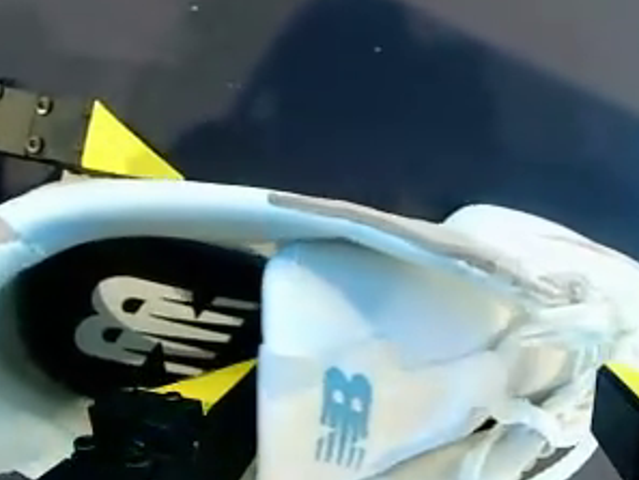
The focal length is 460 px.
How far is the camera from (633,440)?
0.07m

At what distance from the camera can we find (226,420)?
0.09 m

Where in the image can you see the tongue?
(338, 405)

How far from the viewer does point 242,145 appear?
0.18 metres

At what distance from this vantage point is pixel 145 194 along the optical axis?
92 mm

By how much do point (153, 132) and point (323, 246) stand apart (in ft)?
0.35

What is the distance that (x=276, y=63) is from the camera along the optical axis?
17.6 cm

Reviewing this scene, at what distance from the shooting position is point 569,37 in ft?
0.67

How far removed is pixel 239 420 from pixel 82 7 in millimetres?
168

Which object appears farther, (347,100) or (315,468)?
(347,100)

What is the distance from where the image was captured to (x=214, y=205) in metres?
0.09

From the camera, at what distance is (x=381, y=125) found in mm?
188

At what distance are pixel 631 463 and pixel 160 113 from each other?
0.19 metres

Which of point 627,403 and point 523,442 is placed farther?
point 523,442

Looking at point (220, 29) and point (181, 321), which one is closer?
point (181, 321)

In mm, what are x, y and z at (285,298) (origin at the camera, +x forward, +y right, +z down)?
(95, -7, 12)

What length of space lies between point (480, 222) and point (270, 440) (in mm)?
138

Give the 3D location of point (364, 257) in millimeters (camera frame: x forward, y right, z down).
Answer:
(102, 10, 4)
